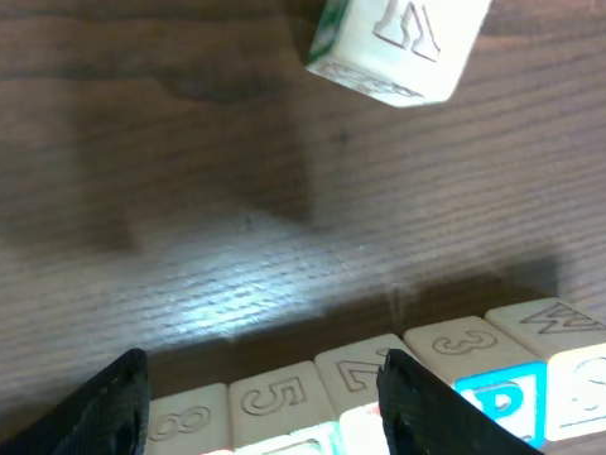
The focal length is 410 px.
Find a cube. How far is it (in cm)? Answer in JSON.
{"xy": [392, 44], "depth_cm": 9.0}
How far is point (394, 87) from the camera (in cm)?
9.9
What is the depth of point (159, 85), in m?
0.114
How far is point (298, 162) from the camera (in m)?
0.123
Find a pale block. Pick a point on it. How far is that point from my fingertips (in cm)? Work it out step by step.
Where the fingertips would meet: at (257, 373), depth: about 9.5 cm
Pale block: at (279, 398), depth: about 12.2 cm
Forward = object depth - fingertip depth = 12.2 - 9.5 = 2.7 cm
Right of the fingertips: about 0.6 cm
Down from the fingertips: about 1.7 cm
Total distance = sqrt(forward^2 + right^2 + down^2) = sqrt(2.7^2 + 0.6^2 + 1.7^2) = 3.2 cm
